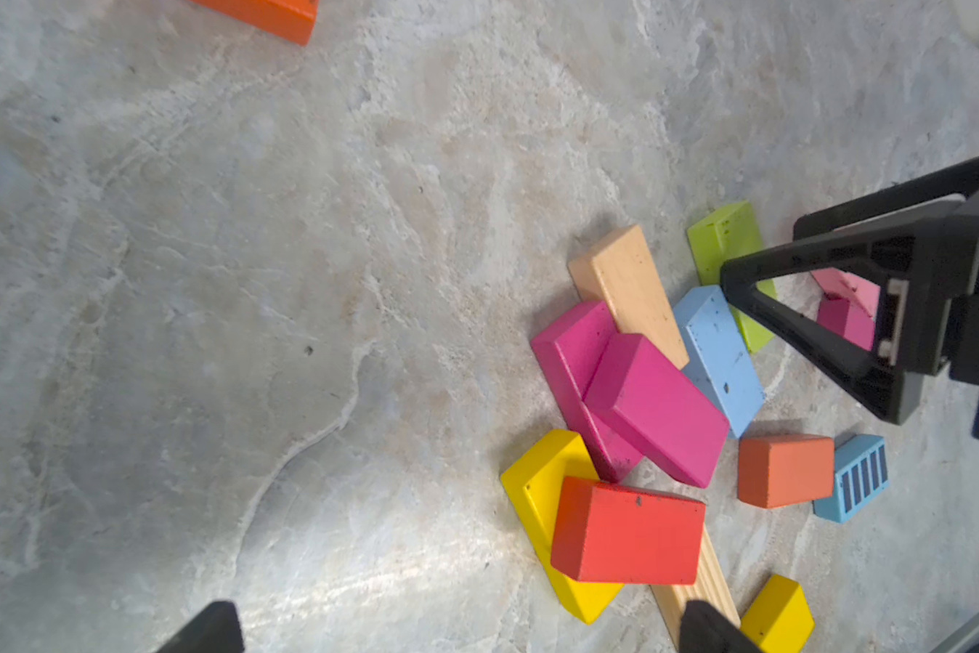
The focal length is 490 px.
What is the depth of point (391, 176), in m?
0.157
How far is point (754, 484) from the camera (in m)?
0.238
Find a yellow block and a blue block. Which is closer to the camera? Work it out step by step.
Yellow block: pixel (779, 623), depth ≈ 23.8 cm
Blue block: pixel (721, 372), depth ≈ 21.5 cm
Compare the depths: 21.5 < 23.8
Closer to the camera: blue block
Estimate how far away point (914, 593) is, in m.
0.341
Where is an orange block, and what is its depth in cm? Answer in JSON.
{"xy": [784, 463], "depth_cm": 23.7}
